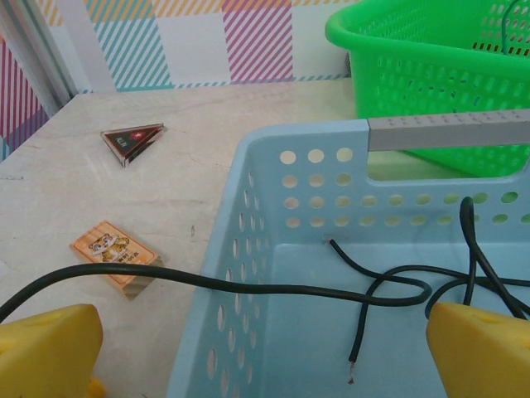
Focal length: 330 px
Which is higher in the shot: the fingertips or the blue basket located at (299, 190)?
In the shot, the blue basket located at (299, 190) appears higher than the fingertips.
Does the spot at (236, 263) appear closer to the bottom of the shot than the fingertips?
No.
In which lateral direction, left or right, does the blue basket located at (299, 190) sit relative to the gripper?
Relative to my fingers, the blue basket located at (299, 190) is on my right.
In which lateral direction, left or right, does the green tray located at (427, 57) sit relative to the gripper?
Relative to my fingers, the green tray located at (427, 57) is on my right.
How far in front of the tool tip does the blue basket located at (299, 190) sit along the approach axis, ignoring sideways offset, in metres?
To be level with the blue basket located at (299, 190), the gripper must still advance 0.087 metres.
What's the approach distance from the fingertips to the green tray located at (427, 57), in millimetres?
In the gripper's forward direction, the gap from the tips to the green tray located at (427, 57) measures 142 millimetres.
